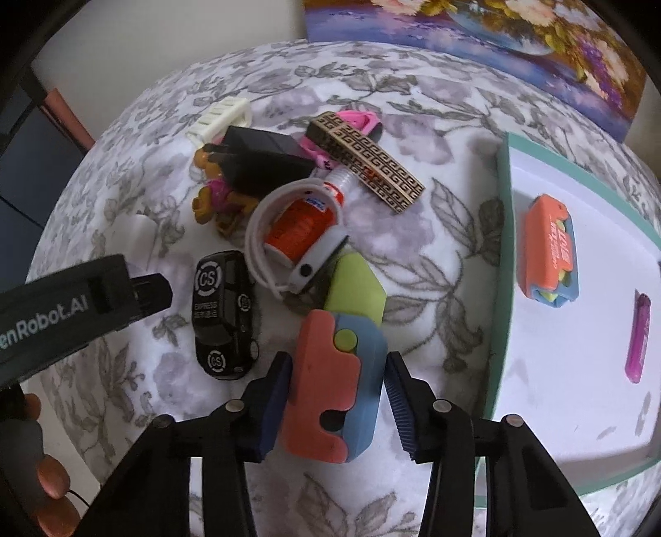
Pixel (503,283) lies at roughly 113 millimetres from the camera.
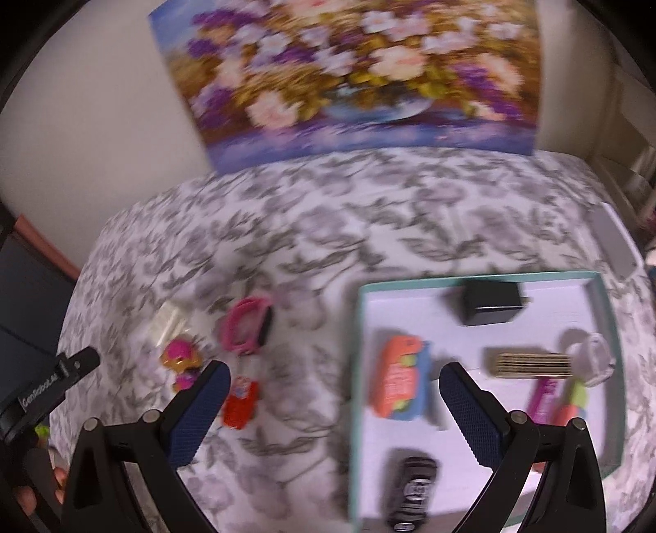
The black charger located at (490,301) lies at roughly 177 millimetres from the camera.
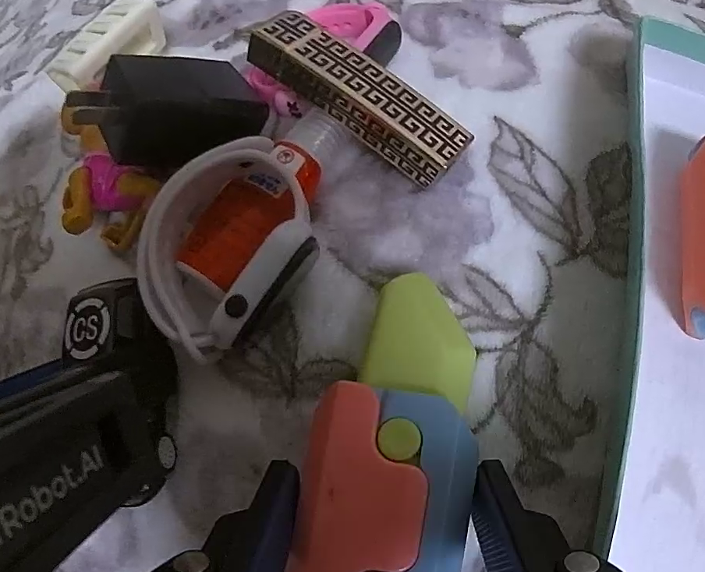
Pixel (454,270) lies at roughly 141 millimetres from the camera.
